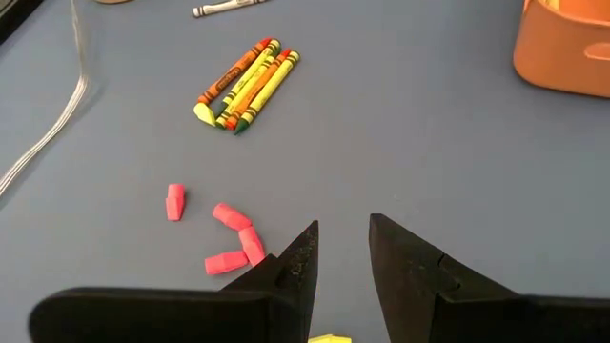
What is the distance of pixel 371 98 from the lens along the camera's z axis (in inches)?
9.33

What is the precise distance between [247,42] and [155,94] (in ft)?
0.325

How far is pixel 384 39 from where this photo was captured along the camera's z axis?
26.4 centimetres

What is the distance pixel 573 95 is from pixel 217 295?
266 mm

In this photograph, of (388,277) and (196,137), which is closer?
(388,277)

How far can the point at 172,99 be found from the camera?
0.912ft

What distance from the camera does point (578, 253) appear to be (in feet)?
0.538

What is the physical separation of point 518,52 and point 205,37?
275 millimetres

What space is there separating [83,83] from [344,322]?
13.31 inches

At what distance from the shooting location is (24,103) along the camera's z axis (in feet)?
1.039

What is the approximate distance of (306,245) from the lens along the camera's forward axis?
0.078m

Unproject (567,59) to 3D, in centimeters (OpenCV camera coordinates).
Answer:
(15.5, -6.9, 18.3)

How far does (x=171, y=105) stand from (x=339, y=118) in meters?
0.153

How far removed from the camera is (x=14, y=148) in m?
0.287

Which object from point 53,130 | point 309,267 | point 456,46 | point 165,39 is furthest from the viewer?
point 165,39

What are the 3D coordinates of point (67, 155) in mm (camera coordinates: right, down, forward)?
(-212, -17, 269)

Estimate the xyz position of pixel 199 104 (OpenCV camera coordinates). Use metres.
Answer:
(-0.091, -0.059, 0.257)

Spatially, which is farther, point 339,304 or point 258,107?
point 258,107

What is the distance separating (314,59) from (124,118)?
0.179 m

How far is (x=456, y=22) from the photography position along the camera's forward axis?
0.848ft

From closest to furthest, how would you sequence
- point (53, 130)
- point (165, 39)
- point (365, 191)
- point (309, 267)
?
point (309, 267) < point (365, 191) < point (53, 130) < point (165, 39)

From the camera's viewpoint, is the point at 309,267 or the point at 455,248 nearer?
the point at 309,267

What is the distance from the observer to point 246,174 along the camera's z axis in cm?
22.5
